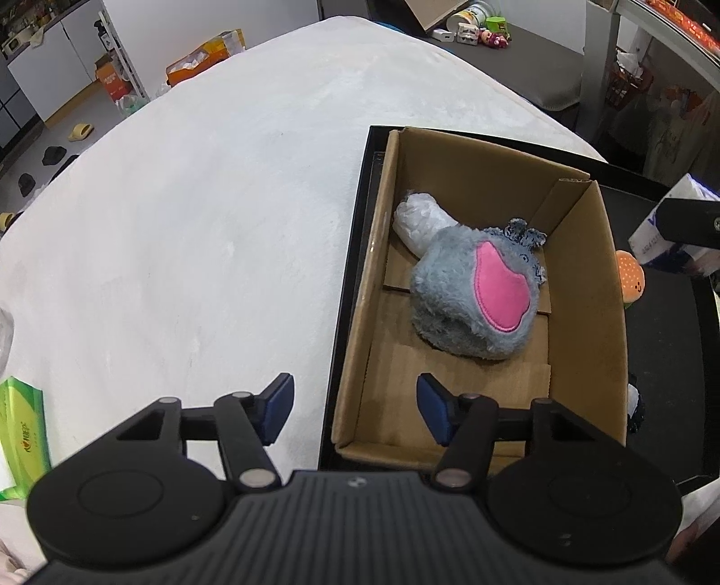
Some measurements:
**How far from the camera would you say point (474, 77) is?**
~39.4 cm

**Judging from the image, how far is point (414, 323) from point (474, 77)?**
~40.8 cm

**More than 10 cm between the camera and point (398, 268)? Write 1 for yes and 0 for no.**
1

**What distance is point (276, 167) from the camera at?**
~34.0 cm

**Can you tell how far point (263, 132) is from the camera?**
~37.0 cm

